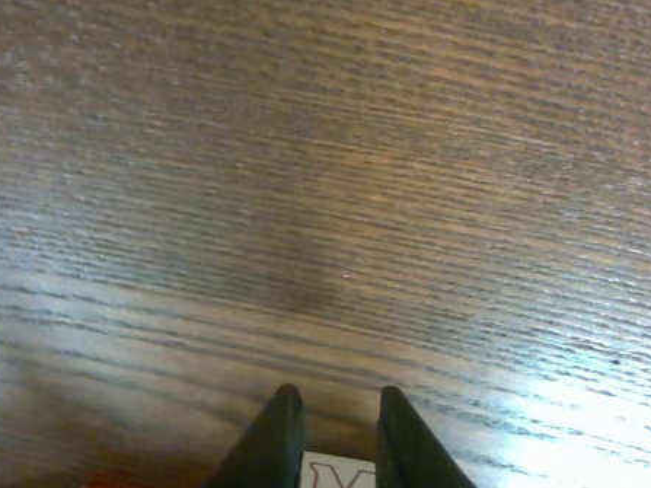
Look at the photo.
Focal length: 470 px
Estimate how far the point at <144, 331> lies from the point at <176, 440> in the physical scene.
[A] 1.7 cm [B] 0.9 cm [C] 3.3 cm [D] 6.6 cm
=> C
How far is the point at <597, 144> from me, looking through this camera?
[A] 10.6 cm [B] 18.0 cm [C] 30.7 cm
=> A
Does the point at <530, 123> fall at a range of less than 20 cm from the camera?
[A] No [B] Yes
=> B
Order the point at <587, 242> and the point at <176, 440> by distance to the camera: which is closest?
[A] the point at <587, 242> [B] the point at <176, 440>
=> A
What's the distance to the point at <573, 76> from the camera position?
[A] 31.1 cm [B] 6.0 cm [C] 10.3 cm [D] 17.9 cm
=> C
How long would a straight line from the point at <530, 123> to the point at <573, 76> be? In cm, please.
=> 1.3 cm.
